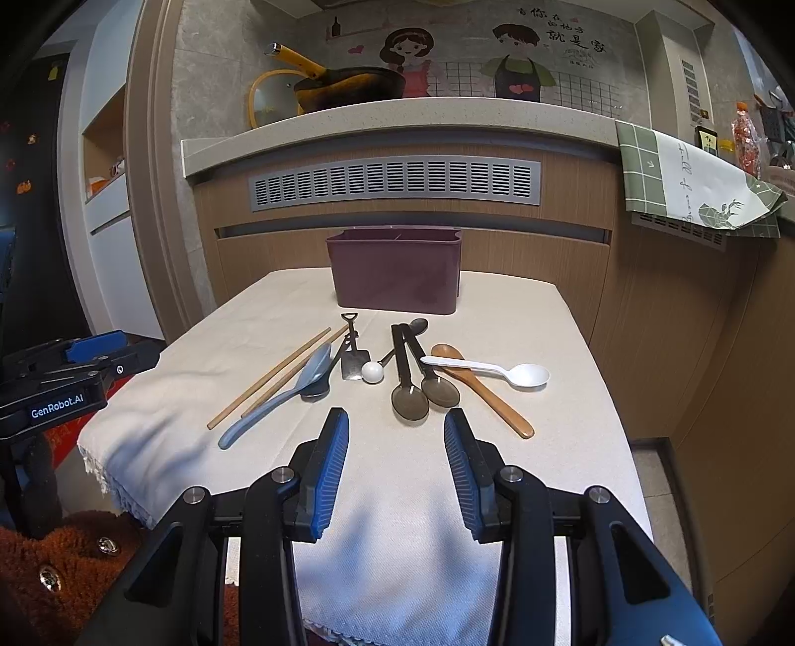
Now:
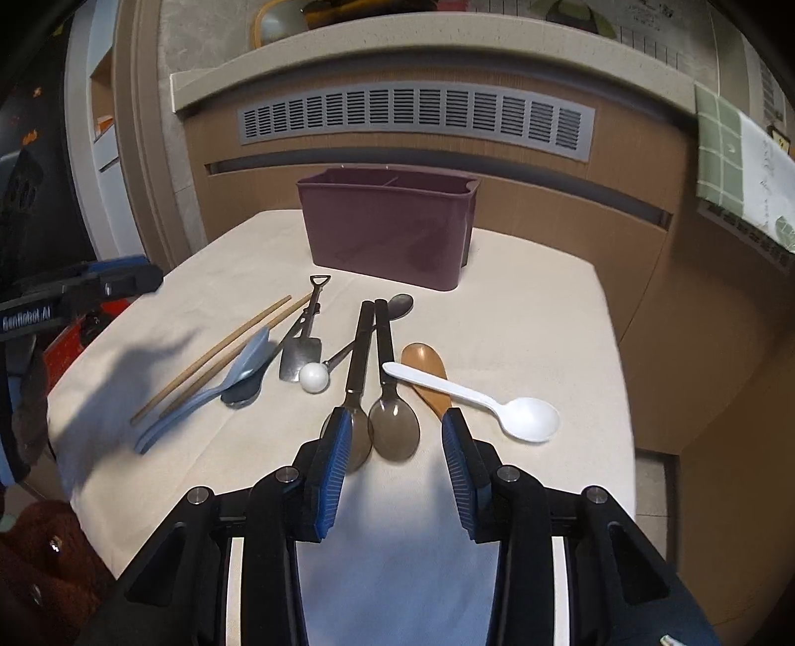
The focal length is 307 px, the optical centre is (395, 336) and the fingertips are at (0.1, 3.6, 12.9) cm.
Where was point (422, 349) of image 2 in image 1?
[445, 347]
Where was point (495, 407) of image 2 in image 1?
[503, 372]
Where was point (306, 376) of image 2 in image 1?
[368, 370]
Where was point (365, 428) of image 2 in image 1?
[421, 398]
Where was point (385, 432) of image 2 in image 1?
[435, 398]
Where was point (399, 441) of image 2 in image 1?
[446, 401]
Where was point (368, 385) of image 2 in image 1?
[413, 373]
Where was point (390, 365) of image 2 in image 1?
[425, 358]
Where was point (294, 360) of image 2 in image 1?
[350, 366]
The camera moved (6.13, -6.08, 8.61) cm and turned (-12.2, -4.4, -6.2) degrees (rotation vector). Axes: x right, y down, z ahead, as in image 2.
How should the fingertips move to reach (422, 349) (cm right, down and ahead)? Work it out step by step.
In image 1: (445, 347)
Lens distortion: small
Without the rotation = (445, 347) rotated by (12.2, 4.4, 6.2) degrees = (473, 288)
Disparity in y = 288 − 349 = -61 px
Pixels from centre = 288 − 336 = -48 px
Depth = (focal length × move down − pixels from centre × move ahead) ÷ disparity = (307 × (-6.08) − (-48) × 8.61) ÷ (-61) = (-1866.56 − (-413.28)) ÷ (-61) = -1453.28 ÷ (-61) = 23.8 cm
Right of the camera = (x − centre x) × depth ÷ focal length = (422 − 395) × 23.8 ÷ 307 = 2.1 cm
Down from the camera = (y − centre y) × depth ÷ focal length = (349 − 336) × 23.8 ÷ 307 = 1.0 cm
Offset = (right, down, depth) − fingertips = (2.1, 1.0, 23.8) − (0.1, 3.6, 12.9) = (2.0, -2.6, 10.9) cm
Between the fingers? no
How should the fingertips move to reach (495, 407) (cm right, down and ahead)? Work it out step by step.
In image 1: (503, 372)
Lens distortion: small
Without the rotation = (503, 372) rotated by (12.2, 4.4, 6.2) degrees = (528, 320)
Disparity in y = 320 − 407 = -87 px
Pixels from centre = 320 − 336 = -16 px
Depth = (focal length × move down − pixels from centre × move ahead) ÷ disparity = (307 × (-6.08) − (-16) × 8.61) ÷ (-87) = (-1866.56 − (-137.76)) ÷ (-87) = -1728.8 ÷ (-87) = 19.9 cm
Right of the camera ≈ 6.9 cm
Down from the camera ≈ 4.8 cm
Offset = (right, down, depth) − fingertips = (6.9, 4.8, 19.9) − (0.1, 3.6, 12.9) = (6.8, 1.2, 7.0) cm
Between the fingers? no
